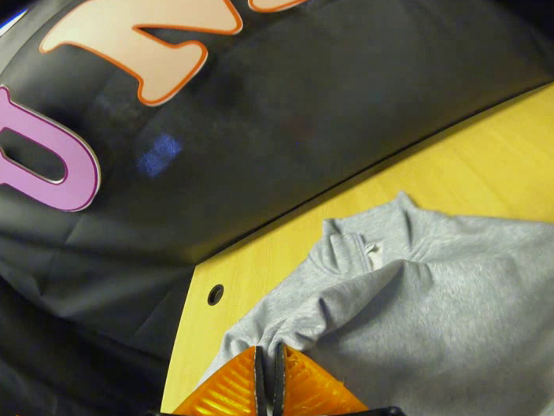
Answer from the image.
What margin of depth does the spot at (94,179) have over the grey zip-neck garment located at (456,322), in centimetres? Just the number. 21.7
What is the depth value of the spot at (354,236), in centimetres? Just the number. 35.2
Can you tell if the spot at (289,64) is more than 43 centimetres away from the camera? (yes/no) no
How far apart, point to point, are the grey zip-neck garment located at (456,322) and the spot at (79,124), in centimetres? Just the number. 59.0
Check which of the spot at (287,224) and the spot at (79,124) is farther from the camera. spot at (287,224)
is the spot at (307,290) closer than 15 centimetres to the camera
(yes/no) no
